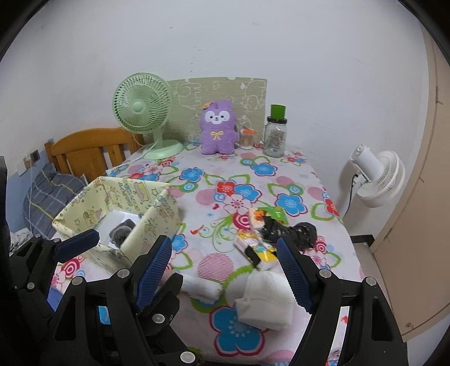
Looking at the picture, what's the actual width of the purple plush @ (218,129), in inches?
5.1 in
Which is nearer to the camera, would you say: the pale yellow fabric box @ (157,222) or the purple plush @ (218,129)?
The pale yellow fabric box
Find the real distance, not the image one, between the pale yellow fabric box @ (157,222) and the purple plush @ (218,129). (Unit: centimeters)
43.8 cm
